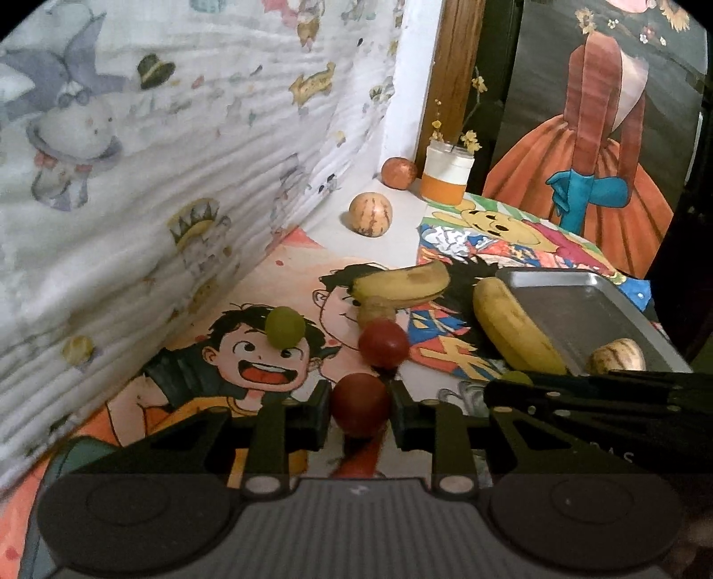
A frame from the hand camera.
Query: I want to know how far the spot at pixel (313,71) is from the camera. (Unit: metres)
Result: 0.19 metres.
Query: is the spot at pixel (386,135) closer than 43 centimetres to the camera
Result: No.
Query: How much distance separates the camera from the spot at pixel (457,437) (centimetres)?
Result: 8 centimetres.
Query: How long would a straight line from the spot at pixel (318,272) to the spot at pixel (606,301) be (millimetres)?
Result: 357 millimetres.
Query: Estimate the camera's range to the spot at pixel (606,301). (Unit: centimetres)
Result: 34 centimetres.
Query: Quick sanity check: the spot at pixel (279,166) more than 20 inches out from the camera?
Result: No.
